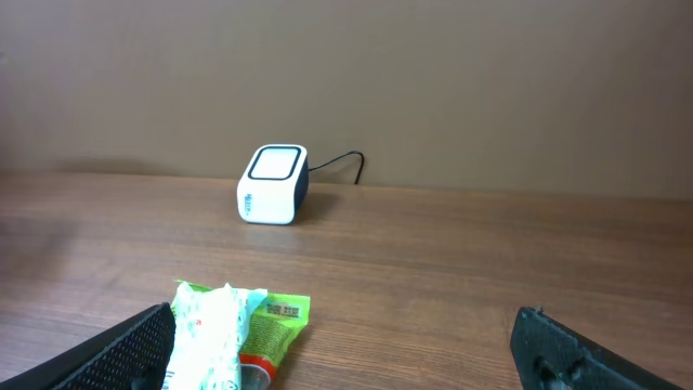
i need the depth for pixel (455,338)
about 319 millimeters
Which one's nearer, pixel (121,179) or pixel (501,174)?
pixel (501,174)
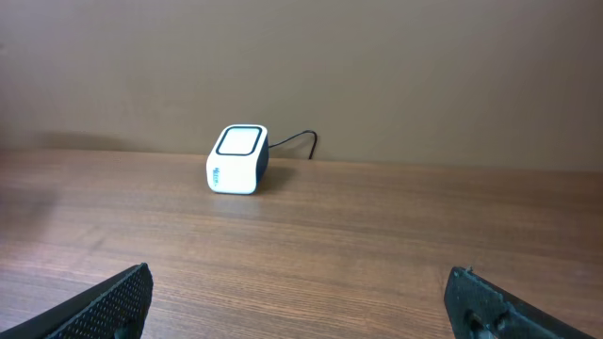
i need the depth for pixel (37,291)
about 345 millimeters
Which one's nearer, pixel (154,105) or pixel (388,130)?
pixel (388,130)
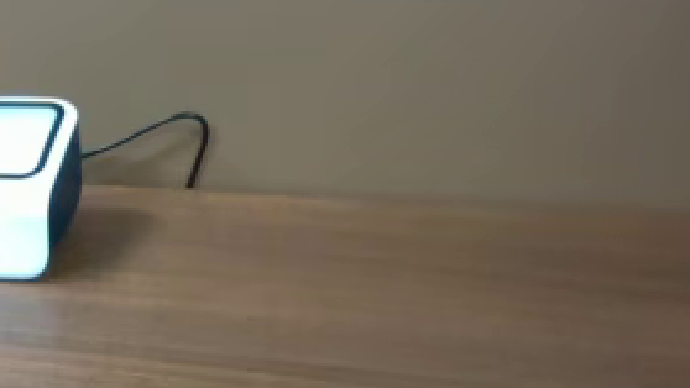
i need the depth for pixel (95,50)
about 593 millimeters
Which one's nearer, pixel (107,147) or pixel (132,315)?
pixel (132,315)
